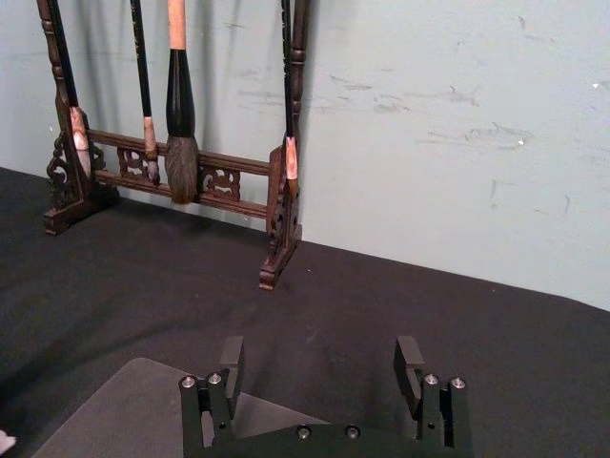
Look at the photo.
Query: Given the surface at [498, 434] and the surface at [172, 224], return the one closer to the camera.
Result: surface at [498, 434]
Query: Verify: the surface at [259, 187] has smaller depth from the camera than the surface at [62, 317]. Answer yes or no.
Result: no
Query: So how far is the surface at [147, 137] from the surface at [492, 132], in centimeters? Round it. Leave out the unit.
Result: 32
Query: depth of the surface at [492, 132]
Answer in centimeters. Round it. Leave out the unit.
Result: 33
Query: Along the viewing direction, how far away is the surface at [147, 137], in centimeters? Round it. Leave out the unit.
Result: 36
